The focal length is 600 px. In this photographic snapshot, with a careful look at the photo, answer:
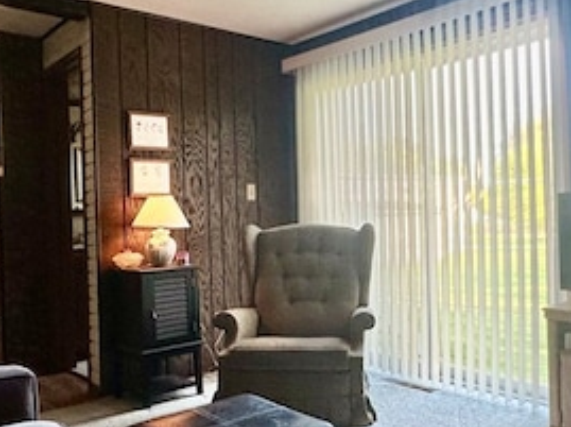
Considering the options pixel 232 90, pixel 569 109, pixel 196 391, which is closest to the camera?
pixel 569 109

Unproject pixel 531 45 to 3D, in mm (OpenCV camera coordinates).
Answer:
(1271, -858, 3207)

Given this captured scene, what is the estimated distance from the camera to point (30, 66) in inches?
178

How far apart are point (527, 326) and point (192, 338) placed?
1932mm

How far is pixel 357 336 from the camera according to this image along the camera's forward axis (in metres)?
3.09

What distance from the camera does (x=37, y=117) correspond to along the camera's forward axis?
14.8 ft

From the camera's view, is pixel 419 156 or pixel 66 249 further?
pixel 66 249

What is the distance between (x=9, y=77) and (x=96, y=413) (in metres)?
2.55

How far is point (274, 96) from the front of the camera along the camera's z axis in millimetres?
4649

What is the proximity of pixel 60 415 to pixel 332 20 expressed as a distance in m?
3.06

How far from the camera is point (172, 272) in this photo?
3638mm

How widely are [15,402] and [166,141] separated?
246 centimetres

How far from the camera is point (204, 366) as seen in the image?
4.17 m

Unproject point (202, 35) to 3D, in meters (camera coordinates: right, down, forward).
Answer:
(-0.59, -1.23, 4.30)

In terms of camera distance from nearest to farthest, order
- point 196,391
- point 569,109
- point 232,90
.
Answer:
1. point 569,109
2. point 196,391
3. point 232,90

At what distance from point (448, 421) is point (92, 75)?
9.54 ft

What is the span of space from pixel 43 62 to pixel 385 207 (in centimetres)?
274

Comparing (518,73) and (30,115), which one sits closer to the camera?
(518,73)

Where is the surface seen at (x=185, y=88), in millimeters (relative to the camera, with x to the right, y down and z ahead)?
(-691, -848, 4195)

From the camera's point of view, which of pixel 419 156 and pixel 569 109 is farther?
pixel 419 156

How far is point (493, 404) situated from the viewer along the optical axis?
3256 mm

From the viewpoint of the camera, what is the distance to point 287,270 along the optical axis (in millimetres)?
3585

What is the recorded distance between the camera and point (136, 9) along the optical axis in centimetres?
394
